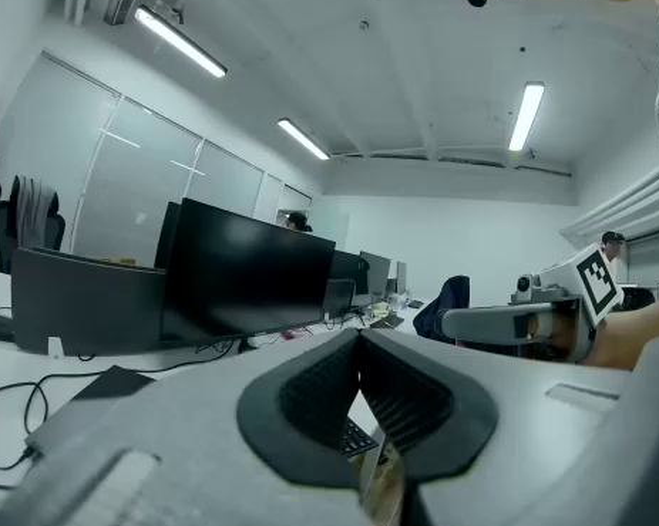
1. Depth reading at point (x=265, y=97)?
(A) 15.1 feet (B) 10.1 feet (C) 4.6 feet (D) 6.8 feet
(B) 10.1 feet
2. checking depth order, point (x=527, y=105) or point (x=309, y=66) nearer the camera?
(A) point (x=527, y=105) (B) point (x=309, y=66)
(A) point (x=527, y=105)
3. Along the viewing direction, how far away is point (x=431, y=287)?
(A) 12.1 feet (B) 26.1 feet
(A) 12.1 feet
4. Is point (x=296, y=120) more distant from the camera than 20 feet?
(A) No (B) Yes
(A) No
5. What's the depth to point (x=187, y=84)?
(A) 13.7 feet (B) 55.3 feet (C) 27.5 feet (D) 6.8 feet
(D) 6.8 feet
6. Give me the range from the camera to point (x=224, y=87).
(A) 8.1 feet (B) 14.4 feet
(A) 8.1 feet
7. How far would I have to move to get from point (x=309, y=66) to point (x=527, y=105) in a straight line?
(A) 9.4 feet (B) 16.7 feet
(A) 9.4 feet
8. Point (x=296, y=120) to point (x=224, y=87), how far?
(A) 5.4 feet (B) 12.5 feet (C) 8.2 feet (D) 3.5 feet
(A) 5.4 feet
